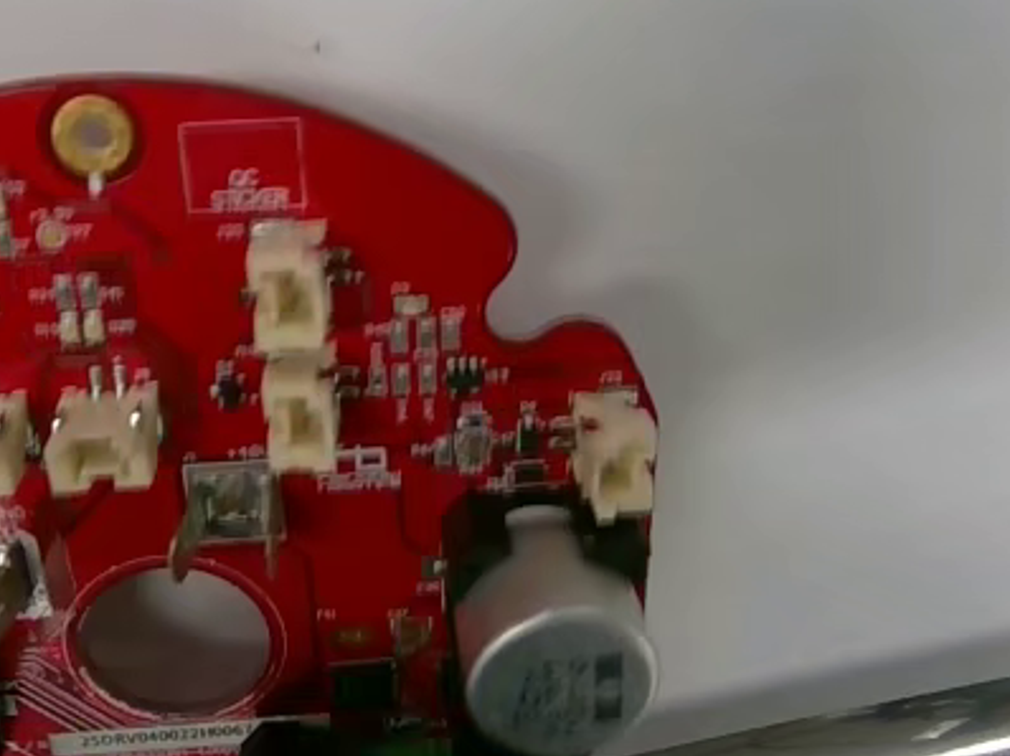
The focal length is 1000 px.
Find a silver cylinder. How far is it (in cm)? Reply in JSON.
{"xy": [544, 648], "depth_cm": 8.4}
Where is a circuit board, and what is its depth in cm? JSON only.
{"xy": [168, 427], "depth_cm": 9.0}
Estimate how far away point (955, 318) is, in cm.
11.1
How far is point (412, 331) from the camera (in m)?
0.09
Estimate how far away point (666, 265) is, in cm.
10.3
